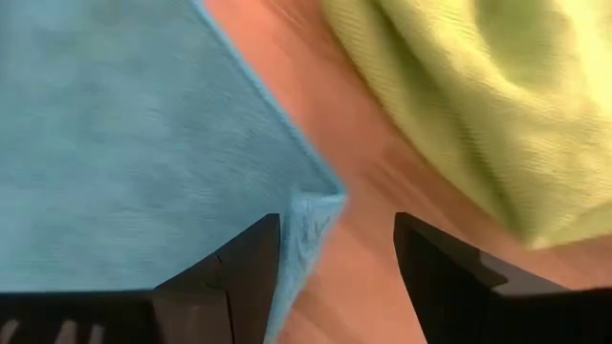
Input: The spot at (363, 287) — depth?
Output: 0.133 m
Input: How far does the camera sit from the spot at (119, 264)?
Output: 0.124 m
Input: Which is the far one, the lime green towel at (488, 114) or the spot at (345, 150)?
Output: the spot at (345, 150)
